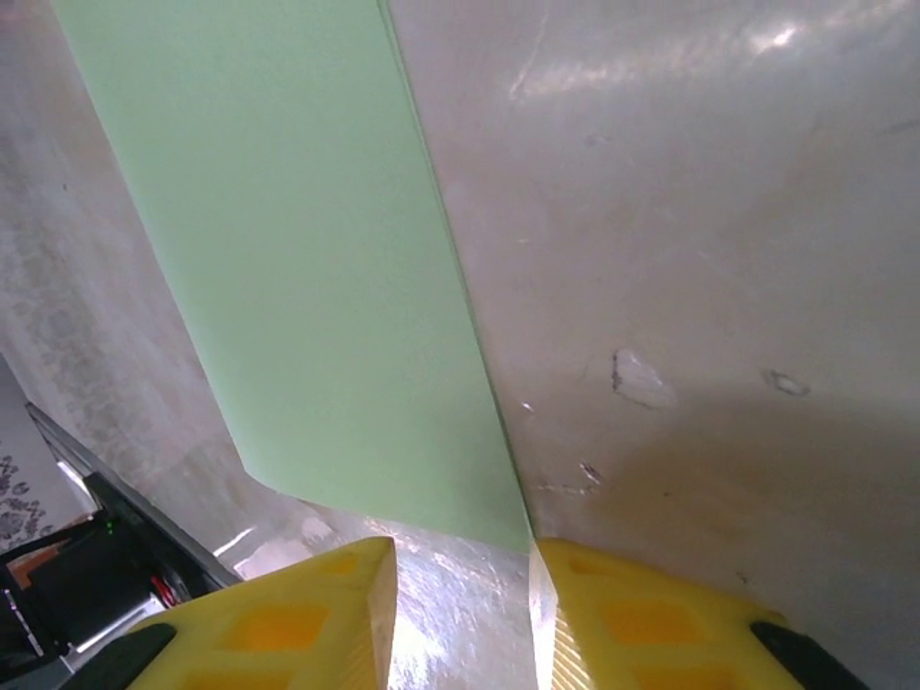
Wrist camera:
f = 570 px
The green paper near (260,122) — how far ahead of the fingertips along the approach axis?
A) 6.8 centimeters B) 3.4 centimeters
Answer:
B
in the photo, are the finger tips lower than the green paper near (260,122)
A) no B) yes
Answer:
B
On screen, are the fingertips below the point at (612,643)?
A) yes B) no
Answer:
B
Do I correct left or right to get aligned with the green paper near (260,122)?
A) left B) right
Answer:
A
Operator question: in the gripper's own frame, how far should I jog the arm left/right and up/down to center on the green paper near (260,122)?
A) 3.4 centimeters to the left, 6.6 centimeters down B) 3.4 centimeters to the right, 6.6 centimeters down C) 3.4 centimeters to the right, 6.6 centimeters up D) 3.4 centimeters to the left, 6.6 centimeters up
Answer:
D
